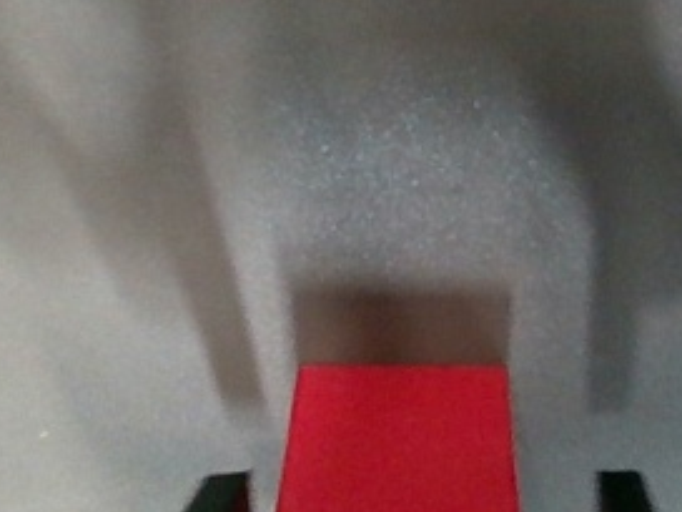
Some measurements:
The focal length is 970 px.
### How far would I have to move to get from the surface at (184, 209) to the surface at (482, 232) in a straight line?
roughly 4.7 cm

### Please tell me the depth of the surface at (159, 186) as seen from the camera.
roughly 15.5 cm

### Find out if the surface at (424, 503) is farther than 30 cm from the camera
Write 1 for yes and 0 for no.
0

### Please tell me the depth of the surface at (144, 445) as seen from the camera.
roughly 19.1 cm

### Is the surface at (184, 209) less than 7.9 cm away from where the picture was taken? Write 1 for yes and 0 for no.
0

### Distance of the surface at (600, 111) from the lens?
roughly 13.9 cm

